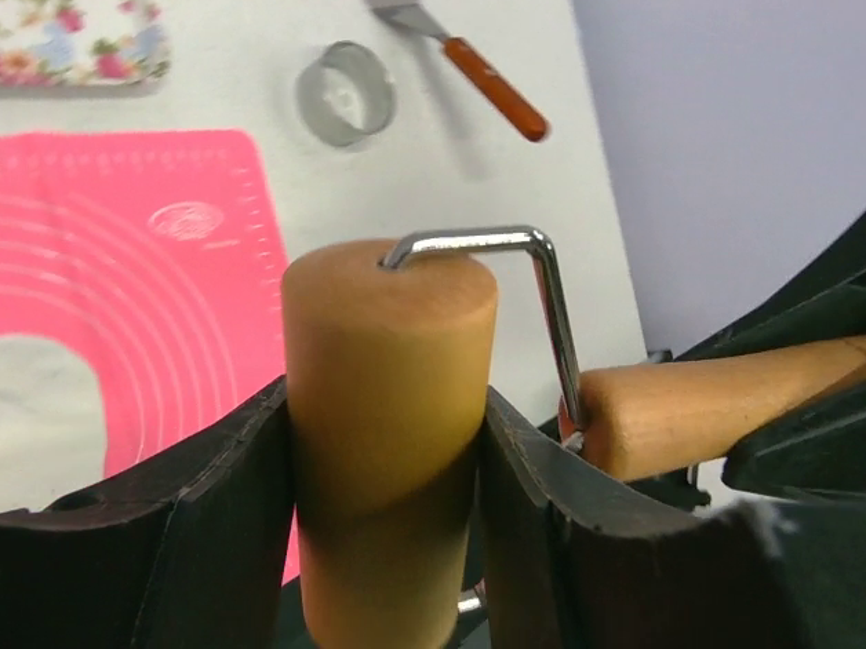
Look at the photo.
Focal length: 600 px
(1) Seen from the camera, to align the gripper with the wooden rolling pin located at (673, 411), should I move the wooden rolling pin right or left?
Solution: left
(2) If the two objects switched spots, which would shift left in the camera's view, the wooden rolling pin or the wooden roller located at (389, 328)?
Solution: the wooden rolling pin
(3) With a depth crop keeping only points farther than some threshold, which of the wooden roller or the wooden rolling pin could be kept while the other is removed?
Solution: the wooden rolling pin
